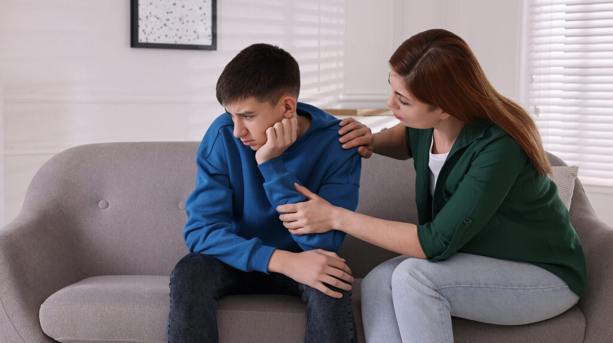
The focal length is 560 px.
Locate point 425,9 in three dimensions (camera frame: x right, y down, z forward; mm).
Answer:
(741, -1012, 3510)

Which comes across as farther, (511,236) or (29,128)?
(29,128)

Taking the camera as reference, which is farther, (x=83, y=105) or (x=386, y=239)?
(x=83, y=105)

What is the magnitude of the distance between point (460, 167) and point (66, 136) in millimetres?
2391

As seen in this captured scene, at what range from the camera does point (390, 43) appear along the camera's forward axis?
11.8 ft

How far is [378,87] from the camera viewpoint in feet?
11.8

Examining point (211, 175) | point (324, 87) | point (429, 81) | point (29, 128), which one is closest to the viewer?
point (429, 81)

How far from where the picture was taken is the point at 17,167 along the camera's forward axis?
116 inches

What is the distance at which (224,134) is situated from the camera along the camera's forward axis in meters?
1.53

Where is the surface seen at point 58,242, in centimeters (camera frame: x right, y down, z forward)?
(-78, 22, 176)

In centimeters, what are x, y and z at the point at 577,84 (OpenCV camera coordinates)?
(149, -48, 309)

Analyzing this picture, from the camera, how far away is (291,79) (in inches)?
58.2

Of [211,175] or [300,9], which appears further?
[300,9]

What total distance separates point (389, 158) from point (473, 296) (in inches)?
29.4

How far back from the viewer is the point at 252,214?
1524 millimetres

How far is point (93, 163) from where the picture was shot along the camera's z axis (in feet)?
6.28

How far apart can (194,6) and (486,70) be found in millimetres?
1738

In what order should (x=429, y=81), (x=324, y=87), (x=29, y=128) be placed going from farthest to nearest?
(x=324, y=87)
(x=29, y=128)
(x=429, y=81)

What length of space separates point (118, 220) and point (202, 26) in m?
1.67

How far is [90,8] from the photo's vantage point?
3.02 meters

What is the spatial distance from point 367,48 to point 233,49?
86cm

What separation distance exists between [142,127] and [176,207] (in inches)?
56.1

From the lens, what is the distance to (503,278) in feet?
4.28
